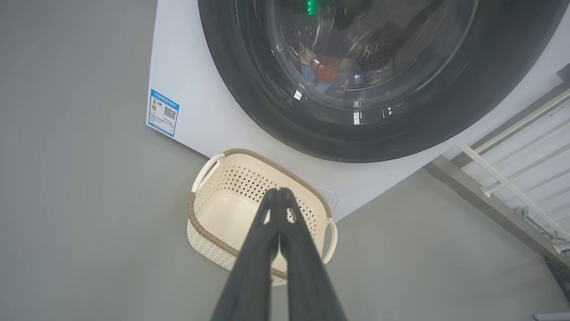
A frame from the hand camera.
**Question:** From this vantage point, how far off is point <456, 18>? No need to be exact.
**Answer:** About 29 cm.

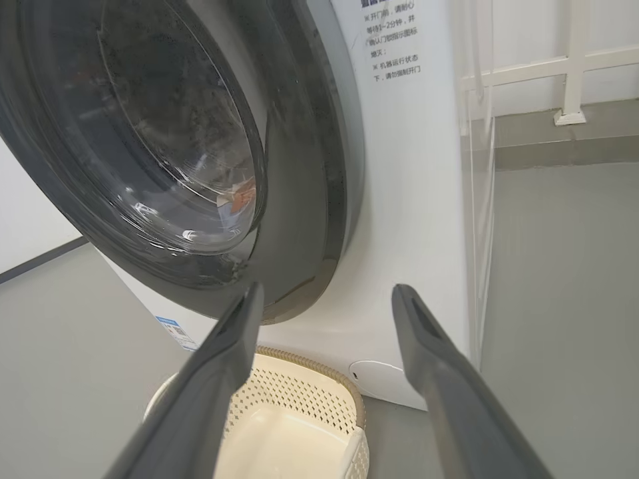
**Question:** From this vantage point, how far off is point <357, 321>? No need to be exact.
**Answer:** About 37 cm.

